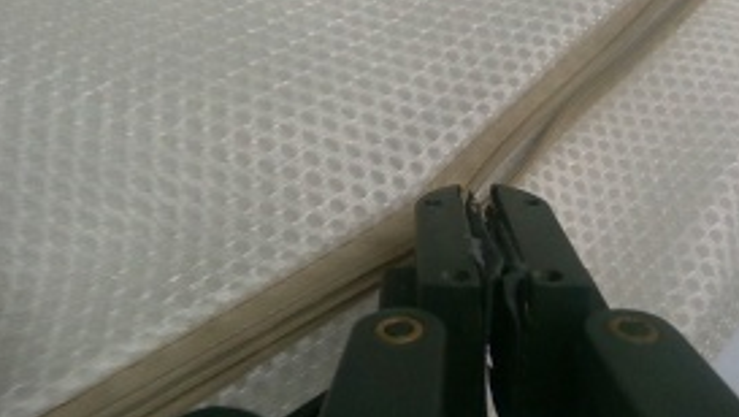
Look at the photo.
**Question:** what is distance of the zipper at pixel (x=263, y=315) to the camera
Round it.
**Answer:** 9 centimetres.

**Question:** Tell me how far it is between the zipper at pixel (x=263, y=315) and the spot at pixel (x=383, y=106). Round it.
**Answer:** 4 centimetres.

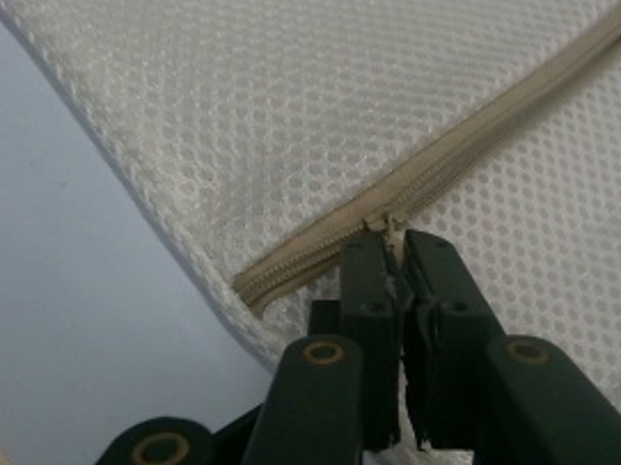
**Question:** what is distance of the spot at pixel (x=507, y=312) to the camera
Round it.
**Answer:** 11 centimetres.

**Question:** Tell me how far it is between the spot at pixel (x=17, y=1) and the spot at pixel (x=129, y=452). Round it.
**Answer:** 12 centimetres.

